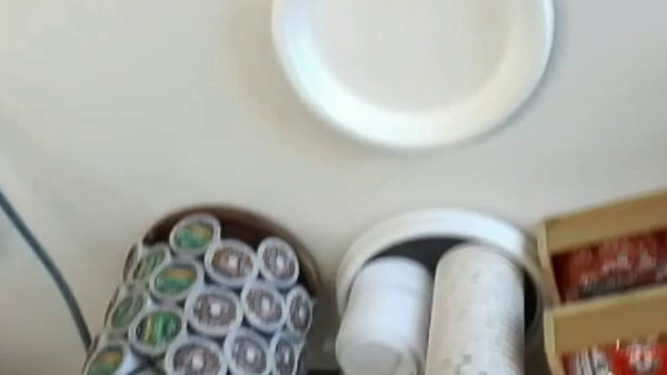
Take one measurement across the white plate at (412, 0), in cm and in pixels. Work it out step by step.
True size ≈ 21.5 cm
Edge pixels: (272, 28), (553, 28)
Apparent size = 553 - 272 = 281 px
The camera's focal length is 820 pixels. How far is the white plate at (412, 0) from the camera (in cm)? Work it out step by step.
Depth = focal length × true size / apparent size = 820 × 21.5 / 281 = 62.7 cm
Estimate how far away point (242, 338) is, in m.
0.707
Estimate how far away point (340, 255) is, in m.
0.837
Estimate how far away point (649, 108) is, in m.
0.683
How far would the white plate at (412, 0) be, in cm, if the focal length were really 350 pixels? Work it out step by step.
Depth = focal length × true size / apparent size = 350 × 21.5 / 281 = 26.8 cm
